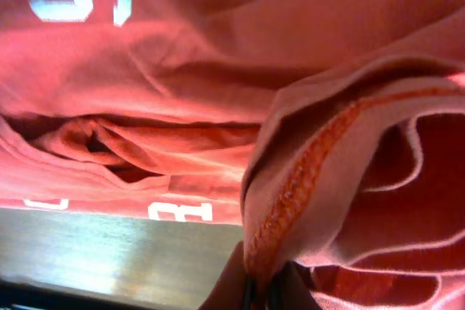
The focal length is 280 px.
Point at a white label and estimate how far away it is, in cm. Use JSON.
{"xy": [201, 211], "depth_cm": 21.2}
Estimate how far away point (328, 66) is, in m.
0.127
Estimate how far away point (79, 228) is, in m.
0.264
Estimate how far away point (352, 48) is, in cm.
12.3
